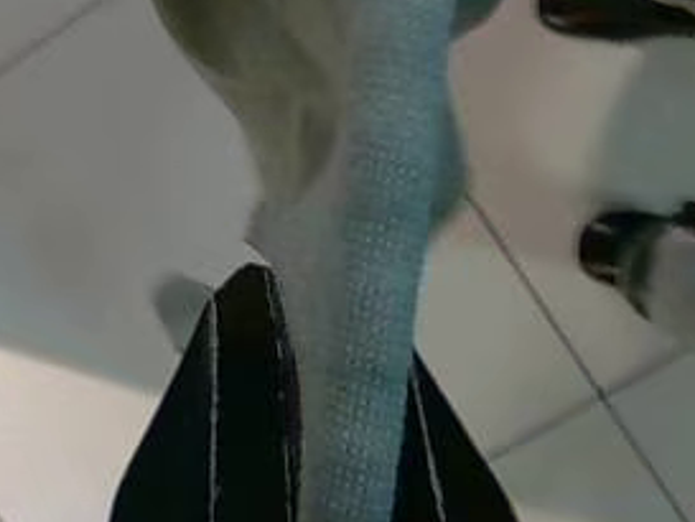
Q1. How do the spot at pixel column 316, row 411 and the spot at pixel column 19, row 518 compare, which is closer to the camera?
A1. the spot at pixel column 316, row 411

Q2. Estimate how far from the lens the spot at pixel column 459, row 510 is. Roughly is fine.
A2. around 3 inches

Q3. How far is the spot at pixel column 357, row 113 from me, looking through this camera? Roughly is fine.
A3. around 3 inches

